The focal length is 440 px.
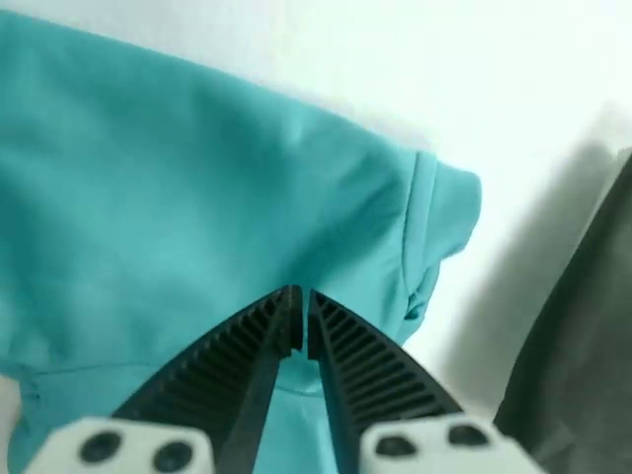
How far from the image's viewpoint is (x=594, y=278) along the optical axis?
0.167 m

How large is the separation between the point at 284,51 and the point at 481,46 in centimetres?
8.3

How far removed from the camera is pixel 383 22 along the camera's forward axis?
7.34 inches

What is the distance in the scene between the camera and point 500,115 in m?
0.193

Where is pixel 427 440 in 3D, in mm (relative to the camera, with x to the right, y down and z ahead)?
(16, 33, 73)

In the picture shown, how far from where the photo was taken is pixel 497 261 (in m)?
0.198

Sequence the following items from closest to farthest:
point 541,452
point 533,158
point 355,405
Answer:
point 355,405
point 541,452
point 533,158

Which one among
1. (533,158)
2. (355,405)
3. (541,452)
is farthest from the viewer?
(533,158)

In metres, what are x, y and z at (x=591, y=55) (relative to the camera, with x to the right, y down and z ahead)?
(0.115, -0.079, 0.193)

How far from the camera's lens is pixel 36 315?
18.0 centimetres

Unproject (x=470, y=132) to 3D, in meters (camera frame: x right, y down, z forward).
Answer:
(0.062, -0.045, 0.192)

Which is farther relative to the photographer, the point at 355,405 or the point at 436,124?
the point at 436,124

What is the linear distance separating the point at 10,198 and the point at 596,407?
23.3cm

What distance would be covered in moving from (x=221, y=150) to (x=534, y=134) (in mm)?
134

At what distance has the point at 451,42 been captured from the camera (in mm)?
189

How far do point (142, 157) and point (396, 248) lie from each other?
110 millimetres

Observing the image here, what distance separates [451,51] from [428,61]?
1.1 cm

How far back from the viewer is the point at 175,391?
88 mm

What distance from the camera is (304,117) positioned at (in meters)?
0.181

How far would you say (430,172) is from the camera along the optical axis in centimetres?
18.6

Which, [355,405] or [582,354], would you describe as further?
[582,354]

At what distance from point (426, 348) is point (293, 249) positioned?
0.074m

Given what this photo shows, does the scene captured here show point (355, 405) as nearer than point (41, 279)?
Yes
